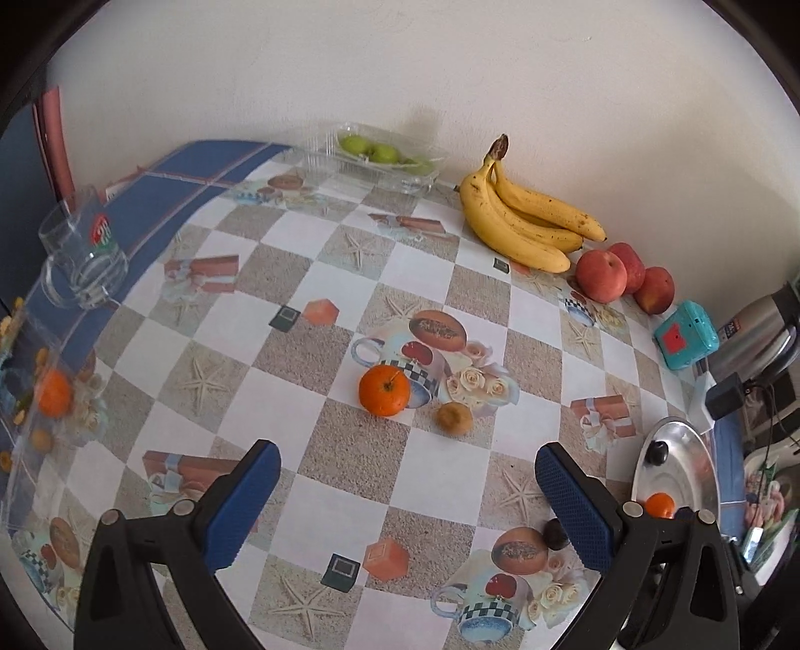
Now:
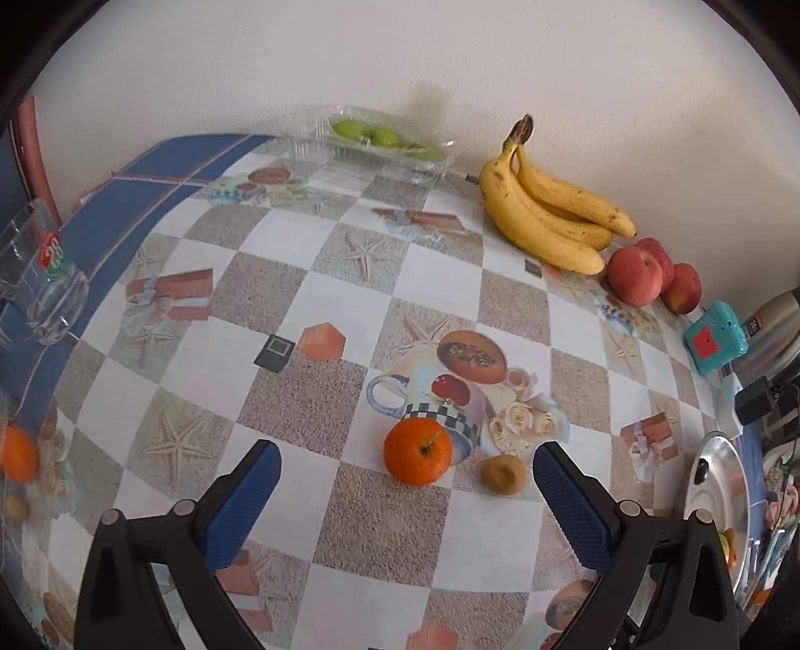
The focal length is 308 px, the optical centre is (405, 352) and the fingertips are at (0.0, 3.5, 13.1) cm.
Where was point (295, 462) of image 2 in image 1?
[292, 395]
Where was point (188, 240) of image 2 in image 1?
[218, 232]
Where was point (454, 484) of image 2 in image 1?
[413, 423]
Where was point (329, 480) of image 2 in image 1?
[317, 410]
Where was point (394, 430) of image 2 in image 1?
[367, 373]
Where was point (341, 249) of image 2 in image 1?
[340, 245]
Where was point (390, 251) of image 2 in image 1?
[380, 247]
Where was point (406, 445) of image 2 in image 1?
[374, 382]
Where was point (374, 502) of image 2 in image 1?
[349, 429]
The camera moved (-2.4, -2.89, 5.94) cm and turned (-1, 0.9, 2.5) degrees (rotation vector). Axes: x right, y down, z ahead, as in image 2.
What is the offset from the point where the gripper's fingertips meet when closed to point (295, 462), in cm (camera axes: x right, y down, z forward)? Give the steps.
In image 1: (292, 395)
Lens distortion: too large to triangulate
Estimated depth ≈ 15.6 cm
Right of the camera ≈ -6.1 cm
Down from the camera ≈ 6.1 cm
From the fingertips = (right, down, depth) − fingertips = (-6.1, 6.1, 15.6) − (0.0, 3.5, 13.1) = (-6.1, 2.6, 2.5) cm
Between the fingers? no
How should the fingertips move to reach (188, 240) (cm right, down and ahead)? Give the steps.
In image 1: (218, 232)
Lens distortion: too large to triangulate
Estimated depth ≈ 20.8 cm
Right of the camera ≈ -19.0 cm
Down from the camera ≈ -9.8 cm
From the fingertips = (right, down, depth) − fingertips = (-19.0, -9.8, 20.8) − (0.0, 3.5, 13.1) = (-19.0, -13.3, 7.7) cm
Between the fingers? no
